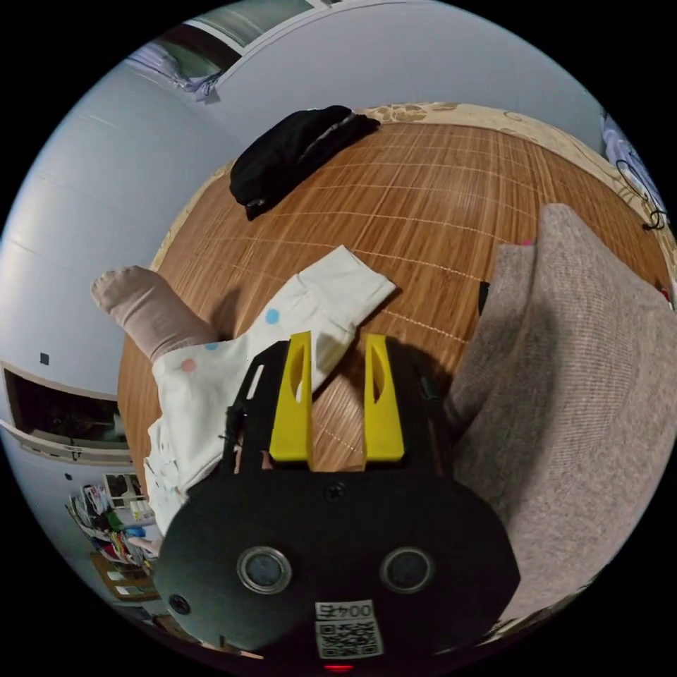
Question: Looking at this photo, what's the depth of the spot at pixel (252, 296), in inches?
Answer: 15.3 inches

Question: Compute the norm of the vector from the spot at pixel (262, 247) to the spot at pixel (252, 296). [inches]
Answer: 5.2 inches

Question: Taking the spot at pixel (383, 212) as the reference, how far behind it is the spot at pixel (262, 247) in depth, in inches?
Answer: 5.0 inches

